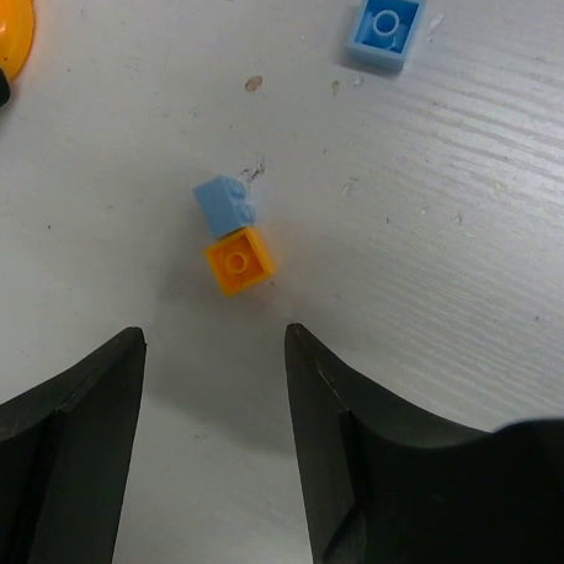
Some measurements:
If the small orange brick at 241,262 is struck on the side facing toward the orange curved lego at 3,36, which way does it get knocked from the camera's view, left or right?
right
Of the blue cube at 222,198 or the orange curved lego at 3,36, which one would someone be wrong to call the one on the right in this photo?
the orange curved lego
